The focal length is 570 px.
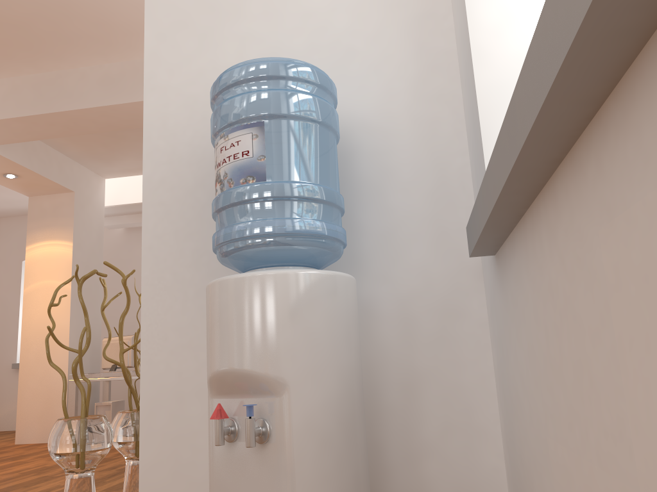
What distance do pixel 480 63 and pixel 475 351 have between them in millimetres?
836

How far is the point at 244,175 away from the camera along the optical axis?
1.48m

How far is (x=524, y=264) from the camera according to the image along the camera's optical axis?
1109 millimetres

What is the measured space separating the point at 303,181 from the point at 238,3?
3.20 feet

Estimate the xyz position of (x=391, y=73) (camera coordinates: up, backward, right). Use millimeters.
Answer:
(586, -1935, 215)

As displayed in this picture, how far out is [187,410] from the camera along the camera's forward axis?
5.94 ft

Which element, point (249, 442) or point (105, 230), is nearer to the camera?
point (249, 442)

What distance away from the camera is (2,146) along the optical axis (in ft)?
19.3

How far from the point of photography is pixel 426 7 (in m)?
1.96

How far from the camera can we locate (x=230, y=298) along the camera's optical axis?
1.40m

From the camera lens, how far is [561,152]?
2.46 ft

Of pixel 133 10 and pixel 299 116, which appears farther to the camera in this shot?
pixel 133 10

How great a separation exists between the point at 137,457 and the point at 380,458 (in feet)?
3.07

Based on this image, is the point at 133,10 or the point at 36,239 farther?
the point at 36,239

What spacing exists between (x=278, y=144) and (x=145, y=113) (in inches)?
31.6

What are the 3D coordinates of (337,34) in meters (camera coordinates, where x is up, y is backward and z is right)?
(0.74, -2.00, 0.03)

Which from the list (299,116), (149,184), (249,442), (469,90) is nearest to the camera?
(249,442)

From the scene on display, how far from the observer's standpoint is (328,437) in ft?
4.36

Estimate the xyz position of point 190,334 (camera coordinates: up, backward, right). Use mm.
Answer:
(-290, -1859, -450)

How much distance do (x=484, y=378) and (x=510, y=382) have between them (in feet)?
0.96

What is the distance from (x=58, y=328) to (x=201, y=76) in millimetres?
5703

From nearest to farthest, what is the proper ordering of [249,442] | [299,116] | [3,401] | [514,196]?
[514,196] → [249,442] → [299,116] → [3,401]

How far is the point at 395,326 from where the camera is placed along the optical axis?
1.76m
